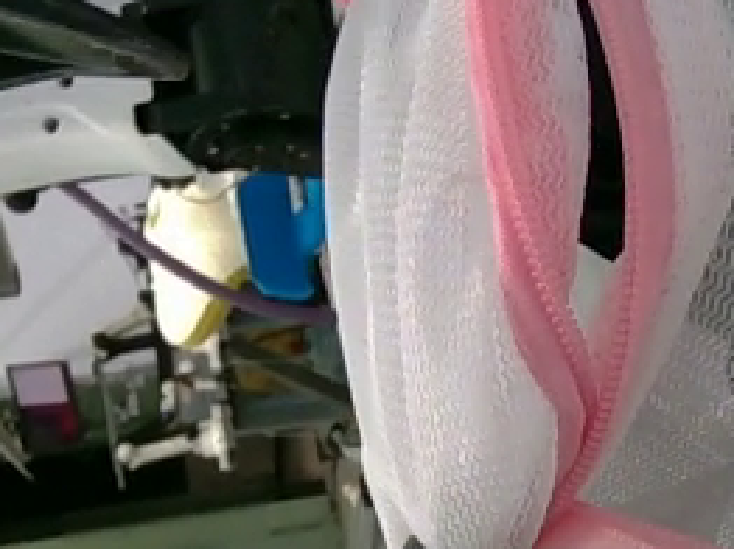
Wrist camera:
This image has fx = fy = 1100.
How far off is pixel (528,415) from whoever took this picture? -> 11 cm.
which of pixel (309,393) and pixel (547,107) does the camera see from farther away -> Pixel (309,393).
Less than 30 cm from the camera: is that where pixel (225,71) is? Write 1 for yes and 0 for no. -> 0
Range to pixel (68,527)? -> 550 cm.
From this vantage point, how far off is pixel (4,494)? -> 548 cm.
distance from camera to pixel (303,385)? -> 379 cm.
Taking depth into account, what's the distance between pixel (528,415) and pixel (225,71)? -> 39 cm.
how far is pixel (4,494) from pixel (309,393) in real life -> 238 cm.
